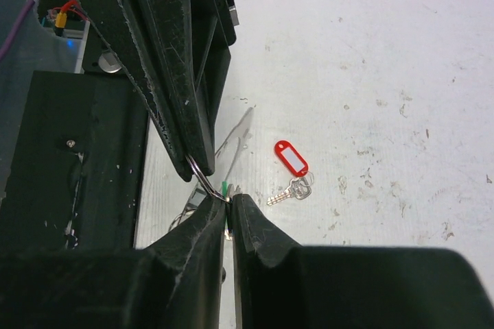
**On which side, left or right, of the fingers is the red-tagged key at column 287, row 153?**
right

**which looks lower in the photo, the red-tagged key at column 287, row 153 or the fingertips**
the fingertips

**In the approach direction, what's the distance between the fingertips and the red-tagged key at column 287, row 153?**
15.0 cm

